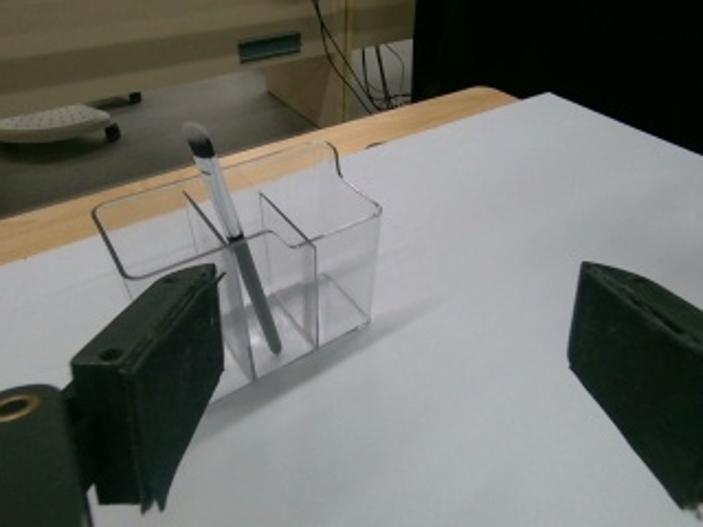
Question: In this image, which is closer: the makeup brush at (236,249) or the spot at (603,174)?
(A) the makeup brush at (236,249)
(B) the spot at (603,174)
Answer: (A) the makeup brush at (236,249)

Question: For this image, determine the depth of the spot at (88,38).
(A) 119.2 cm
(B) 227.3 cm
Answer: (A) 119.2 cm

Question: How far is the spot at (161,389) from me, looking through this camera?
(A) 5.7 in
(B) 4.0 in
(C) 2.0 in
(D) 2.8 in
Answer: (D) 2.8 in

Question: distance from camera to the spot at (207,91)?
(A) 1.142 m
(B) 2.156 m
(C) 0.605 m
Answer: (B) 2.156 m

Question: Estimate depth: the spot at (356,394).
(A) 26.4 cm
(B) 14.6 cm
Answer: (A) 26.4 cm

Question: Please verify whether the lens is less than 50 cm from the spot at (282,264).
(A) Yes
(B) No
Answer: (A) Yes

